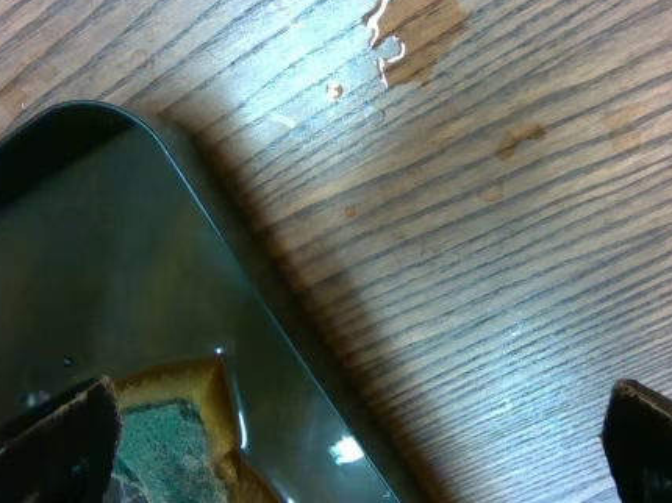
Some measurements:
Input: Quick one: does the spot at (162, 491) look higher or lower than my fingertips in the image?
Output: Lower.
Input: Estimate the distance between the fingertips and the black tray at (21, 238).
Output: 16cm.
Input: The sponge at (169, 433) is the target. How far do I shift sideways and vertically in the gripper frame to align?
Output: Left: 7cm, down: 8cm.
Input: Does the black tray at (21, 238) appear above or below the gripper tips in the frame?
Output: Above.
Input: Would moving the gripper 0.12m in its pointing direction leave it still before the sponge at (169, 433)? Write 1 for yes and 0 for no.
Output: 0
